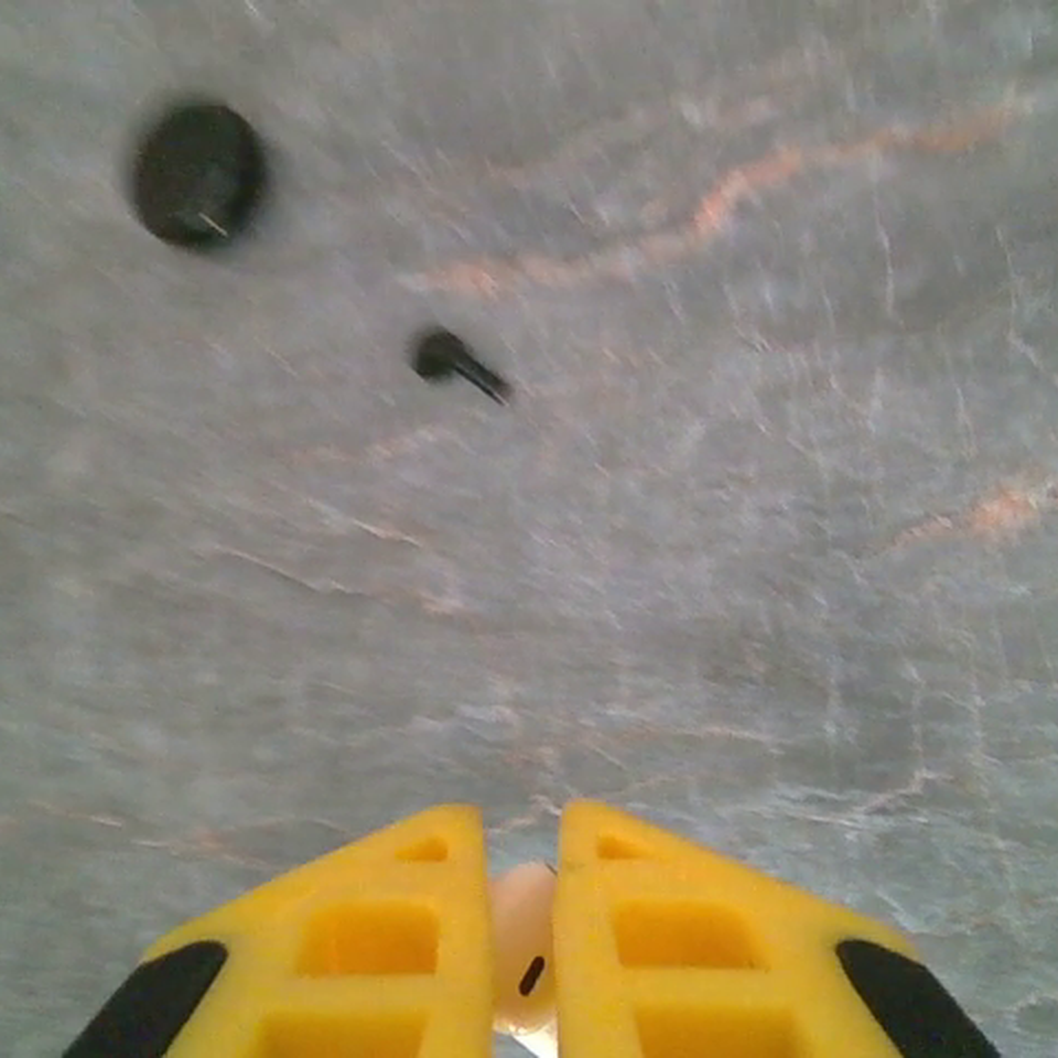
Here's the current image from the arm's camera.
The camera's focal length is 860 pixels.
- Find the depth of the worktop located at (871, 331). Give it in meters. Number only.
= 0.231
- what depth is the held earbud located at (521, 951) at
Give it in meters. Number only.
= 0.096
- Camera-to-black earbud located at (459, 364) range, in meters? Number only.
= 0.260
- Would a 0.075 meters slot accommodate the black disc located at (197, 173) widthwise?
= Yep
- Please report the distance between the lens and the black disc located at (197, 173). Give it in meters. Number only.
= 0.279
